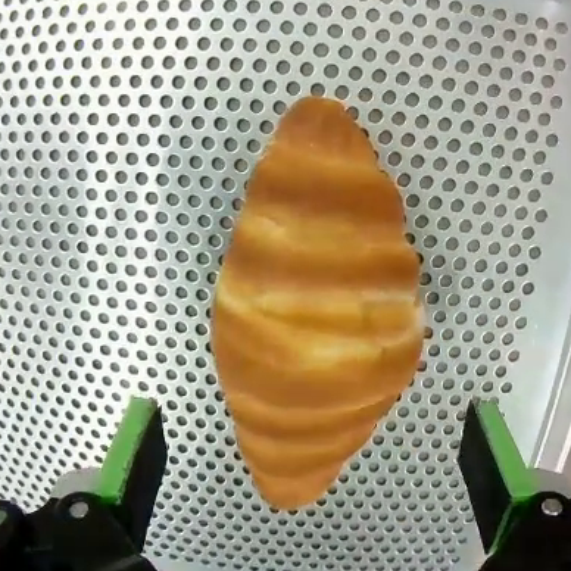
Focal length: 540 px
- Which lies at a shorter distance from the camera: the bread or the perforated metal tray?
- The bread is the nearer one.
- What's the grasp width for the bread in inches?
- Around 2.5 inches, I'd say.
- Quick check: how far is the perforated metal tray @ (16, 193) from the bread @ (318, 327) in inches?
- About 5.3 inches apart.
